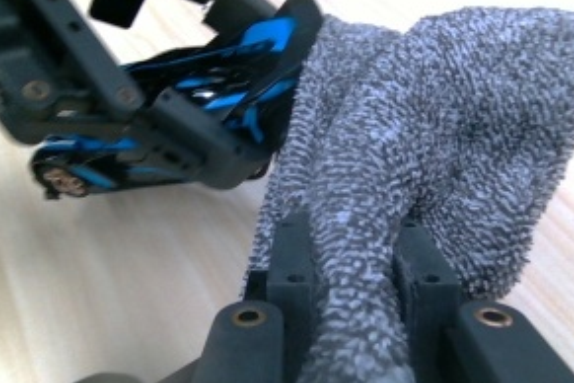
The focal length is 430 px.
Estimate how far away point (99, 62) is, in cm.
11.8
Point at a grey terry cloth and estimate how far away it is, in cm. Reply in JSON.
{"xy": [444, 109], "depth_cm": 10.6}
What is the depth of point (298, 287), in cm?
7.4
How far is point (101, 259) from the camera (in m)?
0.219
